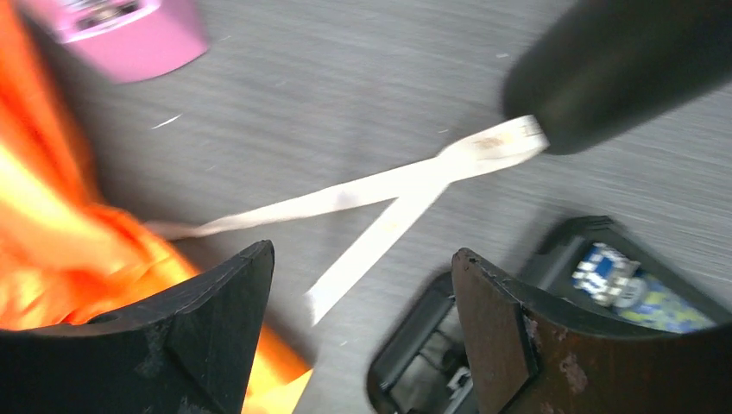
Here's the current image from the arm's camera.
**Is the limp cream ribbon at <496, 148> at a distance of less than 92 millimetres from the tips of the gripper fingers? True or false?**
False

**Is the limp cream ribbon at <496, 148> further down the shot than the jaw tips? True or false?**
False.

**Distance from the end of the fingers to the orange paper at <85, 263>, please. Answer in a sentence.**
The gap between the jaw tips and the orange paper at <85, 263> is about 242 millimetres.

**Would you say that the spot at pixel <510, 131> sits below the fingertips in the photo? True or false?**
False.

